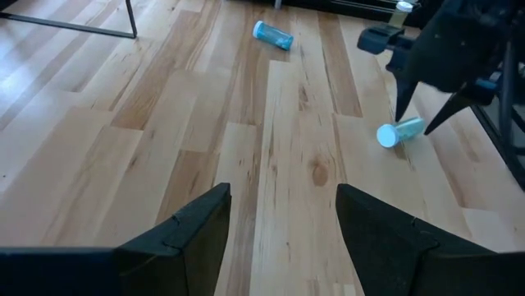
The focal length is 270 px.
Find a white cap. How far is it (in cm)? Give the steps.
Location: (387, 135)
Endpoints: (381, 127), (394, 146)
Apparent size = sqrt((394 - 381)**2 + (146 - 127)**2) = 23 px
Physical size ~ 2.7 cm
Distance = focal length * physical size / apparent size = 270 * 2.7 / 23 = 31.7 cm
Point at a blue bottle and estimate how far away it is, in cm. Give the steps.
Location: (267, 33)
Endpoints: (254, 27), (290, 45)
Apparent size = sqrt((290 - 254)**2 + (45 - 27)**2) = 40 px
Physical size ~ 6.6 cm
Distance = focal length * physical size / apparent size = 270 * 6.6 / 40 = 44.5 cm
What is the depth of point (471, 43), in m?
0.234
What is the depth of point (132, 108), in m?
0.311
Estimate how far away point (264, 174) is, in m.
0.280
